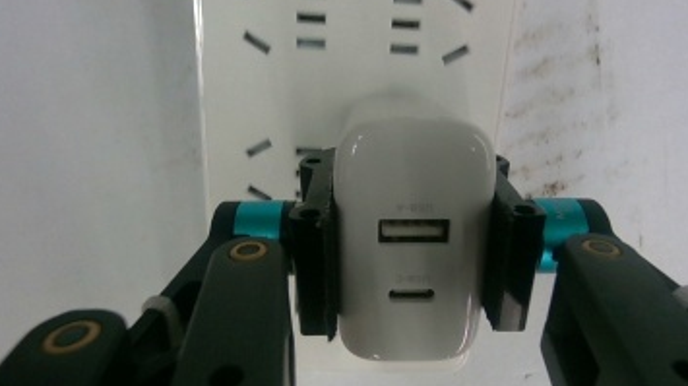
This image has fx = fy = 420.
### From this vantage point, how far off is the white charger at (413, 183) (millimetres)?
67 mm

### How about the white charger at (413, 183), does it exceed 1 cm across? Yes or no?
yes

